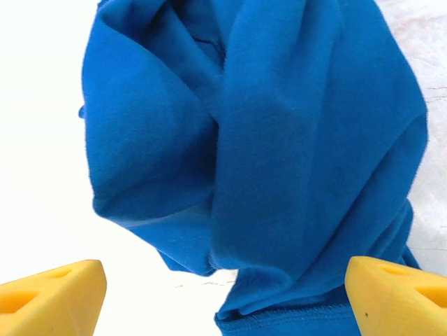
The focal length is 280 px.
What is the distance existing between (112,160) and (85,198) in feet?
0.53

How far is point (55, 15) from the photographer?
280 mm

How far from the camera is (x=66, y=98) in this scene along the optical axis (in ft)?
0.86

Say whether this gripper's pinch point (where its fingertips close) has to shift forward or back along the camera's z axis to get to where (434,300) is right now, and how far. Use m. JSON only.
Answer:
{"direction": "back", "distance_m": 0.023}

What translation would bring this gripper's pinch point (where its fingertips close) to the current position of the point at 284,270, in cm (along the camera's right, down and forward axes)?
(2.5, 0.7, 2.1)

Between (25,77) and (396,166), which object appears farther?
(25,77)

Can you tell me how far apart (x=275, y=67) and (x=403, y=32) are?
0.439 ft

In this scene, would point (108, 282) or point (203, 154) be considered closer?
point (203, 154)

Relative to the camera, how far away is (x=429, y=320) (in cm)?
5.7

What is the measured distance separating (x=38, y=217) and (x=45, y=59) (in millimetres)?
158

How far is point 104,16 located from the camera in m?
0.11

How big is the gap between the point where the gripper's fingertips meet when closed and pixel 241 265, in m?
0.03

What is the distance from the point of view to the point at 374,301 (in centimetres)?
7.7

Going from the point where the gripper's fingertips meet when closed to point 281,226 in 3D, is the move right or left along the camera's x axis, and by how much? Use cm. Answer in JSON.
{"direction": "right", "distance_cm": 2.3}

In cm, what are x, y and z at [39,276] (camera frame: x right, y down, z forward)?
(-5.1, 3.1, 7.7)

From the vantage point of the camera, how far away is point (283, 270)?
0.11m

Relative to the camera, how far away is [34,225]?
25.3 cm

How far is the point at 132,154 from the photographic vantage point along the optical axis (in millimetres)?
103

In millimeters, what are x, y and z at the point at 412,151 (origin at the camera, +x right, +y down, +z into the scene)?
(85, -8, 120)

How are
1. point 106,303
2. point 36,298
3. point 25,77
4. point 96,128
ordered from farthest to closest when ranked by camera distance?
point 25,77, point 106,303, point 96,128, point 36,298

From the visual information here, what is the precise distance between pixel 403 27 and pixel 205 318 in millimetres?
239

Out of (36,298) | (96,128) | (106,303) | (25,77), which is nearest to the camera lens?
(36,298)

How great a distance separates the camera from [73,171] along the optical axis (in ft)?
0.81

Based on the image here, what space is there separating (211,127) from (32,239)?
23.1cm

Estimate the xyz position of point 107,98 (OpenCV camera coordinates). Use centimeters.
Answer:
(-4.3, -2.7, 10.5)

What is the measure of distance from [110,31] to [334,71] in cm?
9.5
